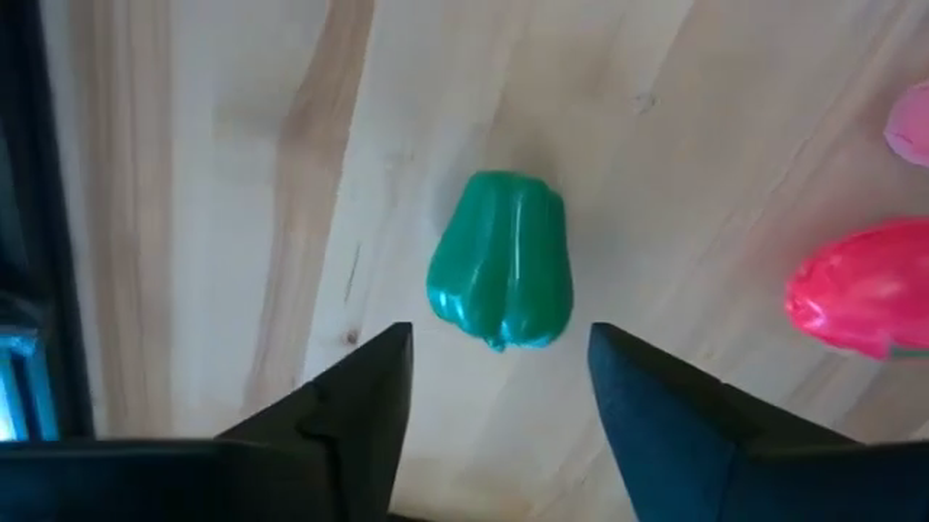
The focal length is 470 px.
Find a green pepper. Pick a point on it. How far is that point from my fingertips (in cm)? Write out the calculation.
Where the fingertips would meet: at (511, 347), depth ~ 11.0 cm
Green pepper: at (500, 261), depth ~ 13.7 cm
Ahead = object depth - fingertip depth = 13.7 - 11.0 = 2.7 cm
Right of the fingertips ~ -0.1 cm
Down from the fingertips ~ -2.0 cm
Distance = sqrt(ahead**2 + right**2 + down**2) = sqrt(2.7**2 + (-0.1)**2 + (-2.0)**2) = 3.4 cm
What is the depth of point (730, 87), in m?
0.137
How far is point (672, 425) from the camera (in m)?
0.073
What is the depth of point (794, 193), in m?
0.154
